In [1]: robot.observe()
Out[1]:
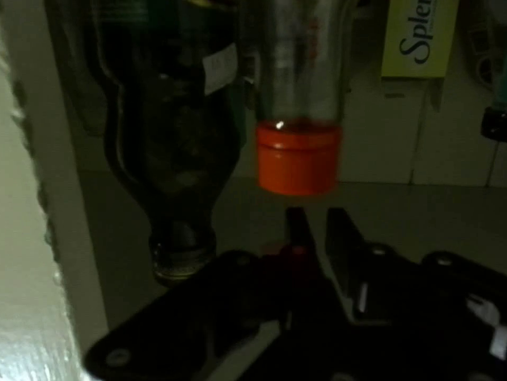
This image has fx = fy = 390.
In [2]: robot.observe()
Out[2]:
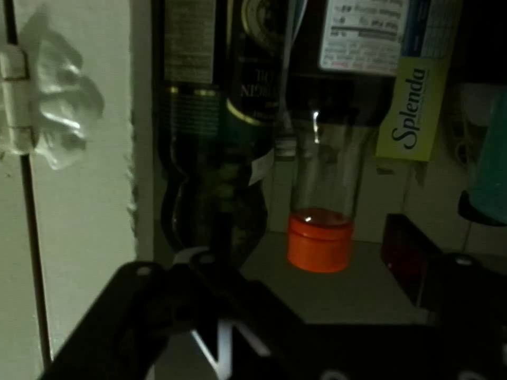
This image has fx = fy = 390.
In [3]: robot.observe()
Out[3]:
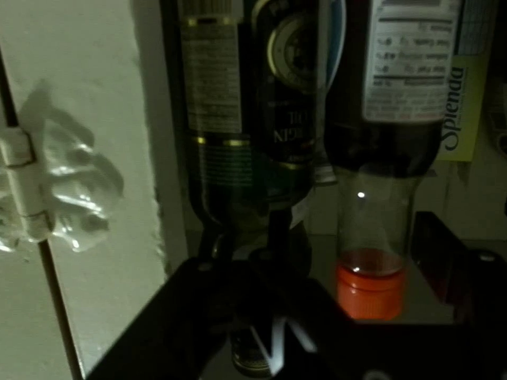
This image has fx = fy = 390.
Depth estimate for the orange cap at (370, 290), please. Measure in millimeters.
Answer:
I'd estimate 168 millimeters.
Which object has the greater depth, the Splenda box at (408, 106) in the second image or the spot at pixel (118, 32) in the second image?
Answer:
The Splenda box at (408, 106) in the second image, I'd say.
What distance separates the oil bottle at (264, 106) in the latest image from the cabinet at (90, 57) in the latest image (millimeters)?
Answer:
~72 millimeters
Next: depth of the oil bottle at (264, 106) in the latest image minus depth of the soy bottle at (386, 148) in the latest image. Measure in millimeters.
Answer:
The oil bottle at (264, 106) in the latest image is farther by 24 millimeters.
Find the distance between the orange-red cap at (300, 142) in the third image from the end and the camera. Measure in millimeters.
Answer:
The orange-red cap at (300, 142) in the third image from the end sits about 132 millimeters away.
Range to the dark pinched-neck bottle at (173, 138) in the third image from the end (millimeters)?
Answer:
164 millimeters.
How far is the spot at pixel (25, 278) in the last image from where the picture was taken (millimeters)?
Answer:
Estimated at 154 millimeters.
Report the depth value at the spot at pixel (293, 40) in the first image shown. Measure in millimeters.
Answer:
Roughly 125 millimeters from the viewpoint.
